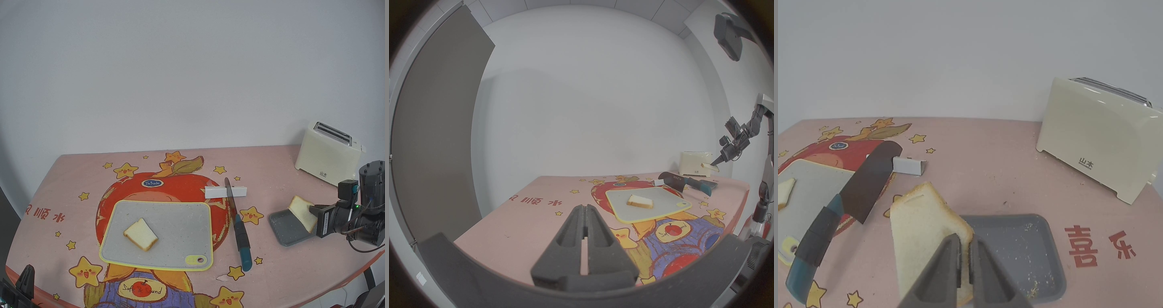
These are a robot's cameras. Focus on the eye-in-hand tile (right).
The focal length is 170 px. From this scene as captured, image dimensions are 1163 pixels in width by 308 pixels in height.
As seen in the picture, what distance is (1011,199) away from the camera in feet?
0.81

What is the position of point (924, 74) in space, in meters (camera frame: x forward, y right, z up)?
(0.427, -0.126, 0.218)

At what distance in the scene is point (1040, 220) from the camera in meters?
0.20

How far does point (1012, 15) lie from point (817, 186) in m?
0.56

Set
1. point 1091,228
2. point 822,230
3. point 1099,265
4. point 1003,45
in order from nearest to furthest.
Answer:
point 822,230, point 1099,265, point 1091,228, point 1003,45

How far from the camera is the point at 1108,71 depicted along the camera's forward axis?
14.28 inches

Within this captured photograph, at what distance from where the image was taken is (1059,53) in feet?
1.19

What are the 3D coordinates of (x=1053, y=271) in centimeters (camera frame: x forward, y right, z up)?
(15.3, 9.2, -13.1)

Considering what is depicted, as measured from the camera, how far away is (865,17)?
332mm

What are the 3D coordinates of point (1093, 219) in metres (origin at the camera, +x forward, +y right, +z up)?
(0.209, 0.185, -0.098)

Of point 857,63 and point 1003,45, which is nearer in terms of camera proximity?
point 1003,45

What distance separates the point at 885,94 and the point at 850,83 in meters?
0.14

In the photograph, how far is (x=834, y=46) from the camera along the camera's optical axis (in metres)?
0.37

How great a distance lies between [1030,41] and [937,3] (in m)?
0.25

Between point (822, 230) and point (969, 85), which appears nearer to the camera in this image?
point (822, 230)

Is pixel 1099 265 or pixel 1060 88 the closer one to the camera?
pixel 1099 265

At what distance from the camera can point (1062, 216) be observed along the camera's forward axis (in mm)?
219

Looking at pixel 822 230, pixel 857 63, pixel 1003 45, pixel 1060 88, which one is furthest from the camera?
pixel 857 63

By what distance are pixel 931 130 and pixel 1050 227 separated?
0.35 m

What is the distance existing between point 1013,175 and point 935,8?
1.416ft

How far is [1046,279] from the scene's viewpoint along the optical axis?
0.15 meters

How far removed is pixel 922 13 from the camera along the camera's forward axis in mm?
334

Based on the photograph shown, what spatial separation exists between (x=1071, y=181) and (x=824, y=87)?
78.1 centimetres
